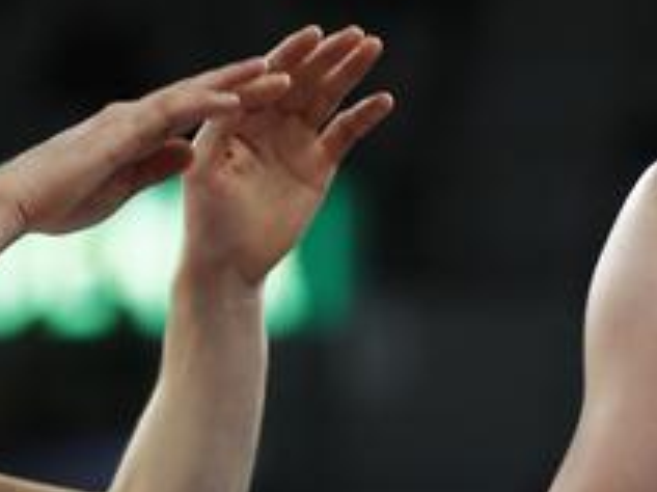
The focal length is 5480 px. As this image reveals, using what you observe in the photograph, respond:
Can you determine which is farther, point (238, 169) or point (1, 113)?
point (1, 113)

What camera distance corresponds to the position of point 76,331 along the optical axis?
36297mm

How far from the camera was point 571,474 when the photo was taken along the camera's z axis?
6.13 m

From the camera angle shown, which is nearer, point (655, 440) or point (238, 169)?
point (655, 440)

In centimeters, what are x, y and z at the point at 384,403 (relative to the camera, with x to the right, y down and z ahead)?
(40, 112, 3900)

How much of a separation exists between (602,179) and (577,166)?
160cm

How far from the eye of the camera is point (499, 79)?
4189 cm

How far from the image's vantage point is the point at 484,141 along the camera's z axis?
41016 millimetres

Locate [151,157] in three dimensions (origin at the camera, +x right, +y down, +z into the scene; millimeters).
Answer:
(-269, -135, 8311)

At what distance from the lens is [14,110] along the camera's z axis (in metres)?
40.3

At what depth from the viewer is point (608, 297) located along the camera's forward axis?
6.20 meters

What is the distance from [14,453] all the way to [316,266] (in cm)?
345

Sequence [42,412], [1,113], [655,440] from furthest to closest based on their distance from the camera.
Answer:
[1,113] > [42,412] > [655,440]

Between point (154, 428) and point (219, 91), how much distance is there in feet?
4.62

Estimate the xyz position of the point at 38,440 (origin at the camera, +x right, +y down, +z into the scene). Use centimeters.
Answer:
(-179, 120, 3389)

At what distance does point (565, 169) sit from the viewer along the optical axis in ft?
133

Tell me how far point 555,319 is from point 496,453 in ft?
3.87

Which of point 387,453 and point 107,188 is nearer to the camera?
point 107,188

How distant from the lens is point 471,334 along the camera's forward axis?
3898 centimetres

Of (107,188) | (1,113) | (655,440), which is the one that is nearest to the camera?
(655,440)

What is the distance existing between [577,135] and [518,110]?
73 centimetres

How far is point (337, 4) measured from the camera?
41.9m

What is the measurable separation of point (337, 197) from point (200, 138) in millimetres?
27467
